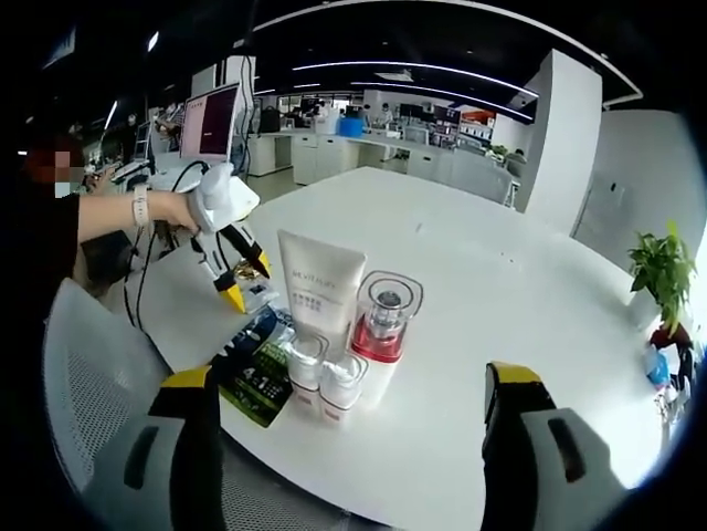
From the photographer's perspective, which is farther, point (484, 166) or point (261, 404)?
point (484, 166)

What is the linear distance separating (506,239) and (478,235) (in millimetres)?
109

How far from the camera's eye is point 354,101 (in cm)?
463.9

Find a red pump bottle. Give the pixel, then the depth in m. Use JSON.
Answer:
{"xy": [381, 323], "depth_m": 0.138}

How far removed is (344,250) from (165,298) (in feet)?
1.239

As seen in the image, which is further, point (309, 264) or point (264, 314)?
point (264, 314)

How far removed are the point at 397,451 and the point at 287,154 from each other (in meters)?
4.013

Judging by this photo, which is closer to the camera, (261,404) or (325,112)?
(261,404)

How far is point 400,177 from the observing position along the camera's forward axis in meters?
1.023

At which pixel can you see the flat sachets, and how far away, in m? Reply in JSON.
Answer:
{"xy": [256, 371], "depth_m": 0.241}

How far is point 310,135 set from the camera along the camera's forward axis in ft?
8.620

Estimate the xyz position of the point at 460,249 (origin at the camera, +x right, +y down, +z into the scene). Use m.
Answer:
(0.258, -0.036, 0.516)

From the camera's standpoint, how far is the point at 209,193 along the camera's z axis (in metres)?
0.215

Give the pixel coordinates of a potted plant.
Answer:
[661, 277]

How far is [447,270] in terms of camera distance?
17.37 inches

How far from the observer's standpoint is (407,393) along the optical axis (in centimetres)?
23.6

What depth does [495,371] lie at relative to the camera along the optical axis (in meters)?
0.084

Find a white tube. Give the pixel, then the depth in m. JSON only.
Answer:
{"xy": [318, 285], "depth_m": 0.148}

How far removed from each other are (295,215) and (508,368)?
0.587 meters

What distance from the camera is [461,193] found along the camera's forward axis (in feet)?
3.088

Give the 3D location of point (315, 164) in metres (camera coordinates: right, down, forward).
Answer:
(-0.476, -1.301, 2.810)
